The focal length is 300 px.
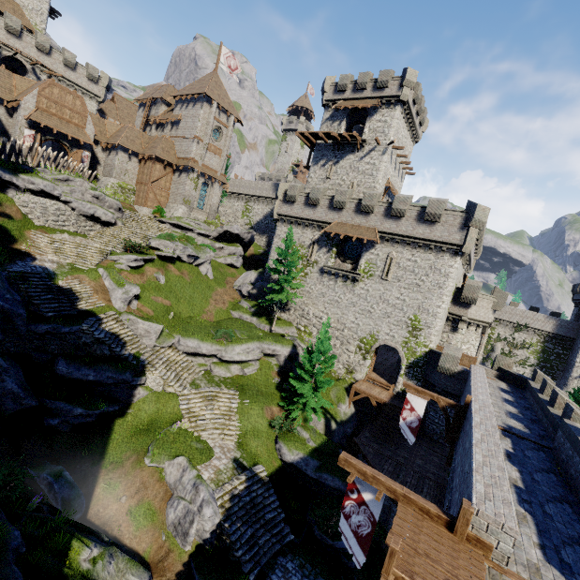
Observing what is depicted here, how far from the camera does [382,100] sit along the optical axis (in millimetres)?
34473

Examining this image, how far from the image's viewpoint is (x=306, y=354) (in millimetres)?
23332

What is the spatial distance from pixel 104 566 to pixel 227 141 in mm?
43586

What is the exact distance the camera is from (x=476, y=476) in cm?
868

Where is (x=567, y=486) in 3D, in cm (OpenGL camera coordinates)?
(1055, -747, -1139)

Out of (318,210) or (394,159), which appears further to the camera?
(394,159)

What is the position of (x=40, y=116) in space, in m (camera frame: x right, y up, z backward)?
(-24.78, 17.27, -29.86)

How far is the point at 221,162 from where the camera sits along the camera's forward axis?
42202 millimetres

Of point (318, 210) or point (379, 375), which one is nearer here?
point (379, 375)

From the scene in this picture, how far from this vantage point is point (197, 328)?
87.9 ft

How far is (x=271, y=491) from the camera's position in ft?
58.7

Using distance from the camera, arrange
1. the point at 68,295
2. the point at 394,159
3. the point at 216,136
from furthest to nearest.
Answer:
the point at 216,136
the point at 394,159
the point at 68,295

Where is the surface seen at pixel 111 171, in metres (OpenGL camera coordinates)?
(-22.30, 14.87, -37.42)

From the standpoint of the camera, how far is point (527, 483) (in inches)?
430

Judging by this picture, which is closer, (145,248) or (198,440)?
(198,440)

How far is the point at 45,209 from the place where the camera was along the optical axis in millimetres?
25465

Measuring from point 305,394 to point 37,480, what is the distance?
15.3 metres

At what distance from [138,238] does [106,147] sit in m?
17.8

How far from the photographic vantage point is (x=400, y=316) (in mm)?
27785

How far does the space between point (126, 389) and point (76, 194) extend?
19.3 meters

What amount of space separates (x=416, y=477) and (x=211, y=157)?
41.7 m

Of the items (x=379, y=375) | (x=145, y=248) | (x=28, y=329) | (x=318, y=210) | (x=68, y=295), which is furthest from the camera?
(x=318, y=210)

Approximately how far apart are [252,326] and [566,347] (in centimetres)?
5175
